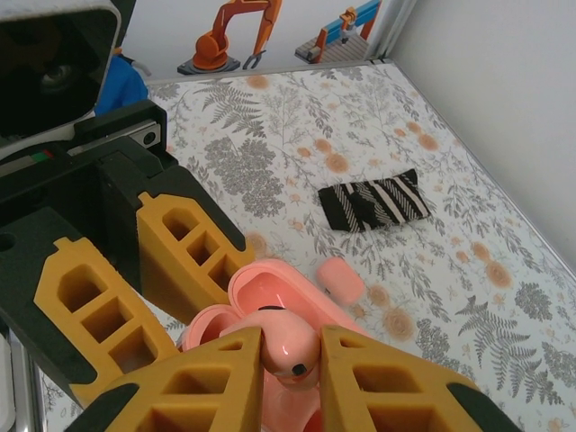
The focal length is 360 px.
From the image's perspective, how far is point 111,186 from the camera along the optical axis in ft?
0.386

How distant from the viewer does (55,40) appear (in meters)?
0.069

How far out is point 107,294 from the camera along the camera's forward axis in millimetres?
98

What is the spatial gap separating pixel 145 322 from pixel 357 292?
0.366 m

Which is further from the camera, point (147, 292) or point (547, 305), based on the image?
point (547, 305)

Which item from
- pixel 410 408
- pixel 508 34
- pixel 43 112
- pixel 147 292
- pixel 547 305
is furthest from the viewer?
pixel 508 34

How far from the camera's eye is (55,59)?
0.242 ft

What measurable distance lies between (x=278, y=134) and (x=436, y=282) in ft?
1.076

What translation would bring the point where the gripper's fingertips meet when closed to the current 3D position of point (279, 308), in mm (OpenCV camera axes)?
(-3, -10, 0)

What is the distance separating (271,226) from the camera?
482mm

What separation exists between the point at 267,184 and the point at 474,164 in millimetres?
399

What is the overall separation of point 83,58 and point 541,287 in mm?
633

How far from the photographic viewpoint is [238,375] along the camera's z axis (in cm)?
6.7

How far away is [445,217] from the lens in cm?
56.2

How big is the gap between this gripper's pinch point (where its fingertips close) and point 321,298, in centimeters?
1.8

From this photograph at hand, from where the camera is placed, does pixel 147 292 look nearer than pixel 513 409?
Yes

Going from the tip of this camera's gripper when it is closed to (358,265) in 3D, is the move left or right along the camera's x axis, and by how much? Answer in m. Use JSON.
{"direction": "right", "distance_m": 0.093}

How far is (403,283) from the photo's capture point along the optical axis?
479mm

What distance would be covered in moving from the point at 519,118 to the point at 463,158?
0.379 ft

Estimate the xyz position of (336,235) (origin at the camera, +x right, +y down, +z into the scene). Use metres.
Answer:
(0.066, 0.028, 0.497)

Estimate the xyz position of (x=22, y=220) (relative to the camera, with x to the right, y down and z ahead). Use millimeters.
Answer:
(-75, 2, 99)

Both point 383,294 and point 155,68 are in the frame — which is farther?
point 155,68

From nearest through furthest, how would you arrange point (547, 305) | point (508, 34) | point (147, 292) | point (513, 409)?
1. point (147, 292)
2. point (513, 409)
3. point (547, 305)
4. point (508, 34)

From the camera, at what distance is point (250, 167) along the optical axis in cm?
52.9

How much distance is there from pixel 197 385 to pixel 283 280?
39 mm

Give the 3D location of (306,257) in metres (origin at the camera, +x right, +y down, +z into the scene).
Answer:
(0.023, 0.056, 0.468)

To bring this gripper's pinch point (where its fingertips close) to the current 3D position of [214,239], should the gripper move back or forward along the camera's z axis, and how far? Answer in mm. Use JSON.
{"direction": "forward", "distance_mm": 29}
